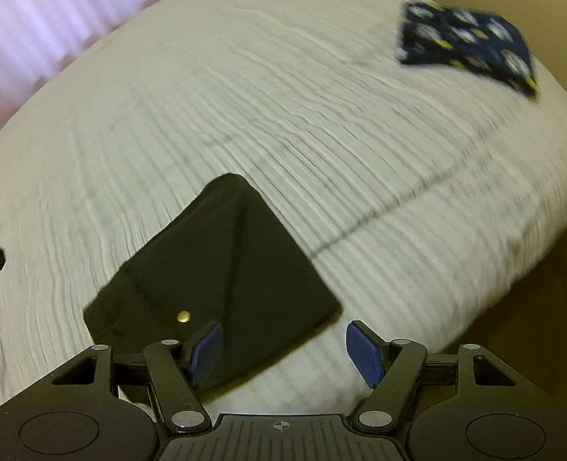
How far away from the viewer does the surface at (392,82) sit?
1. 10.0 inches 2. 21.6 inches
2. 21.6 inches
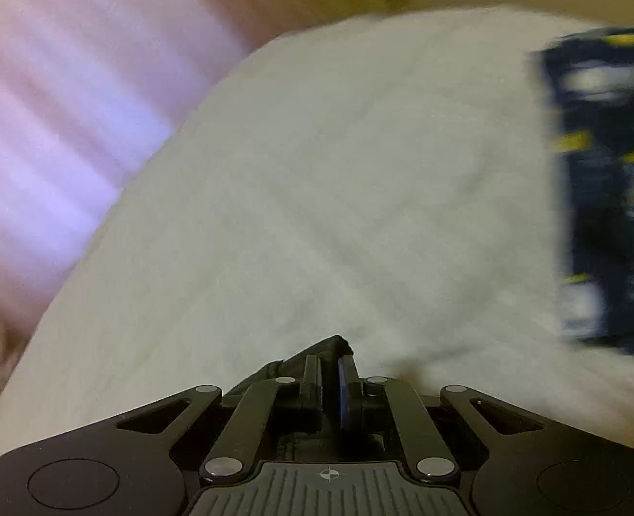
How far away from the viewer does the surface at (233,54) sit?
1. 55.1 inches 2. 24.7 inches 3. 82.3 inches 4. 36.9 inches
1. 55.1 inches
